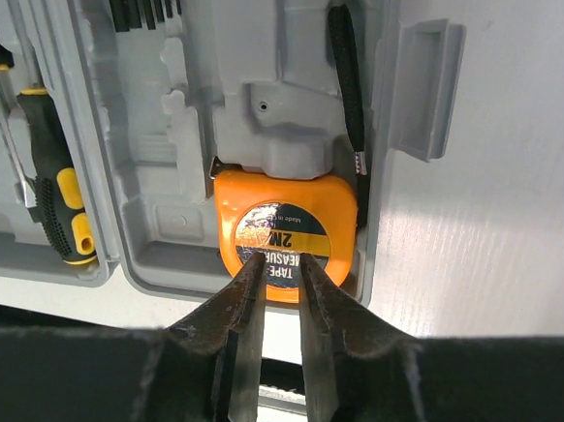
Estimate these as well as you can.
The camera is separated from the spot at pixel (457, 334) by 18.8 centimetres.
The camera is separated from the orange tape measure seen at (283, 230) by 15.5 centimetres.
The camera is separated from the spot at pixel (393, 151) by 15.8 centimetres.
The camera is separated from the spot at pixel (78, 320) by 24.6 centimetres.
The camera is separated from the spot at pixel (340, 61) by 13.7 centimetres.
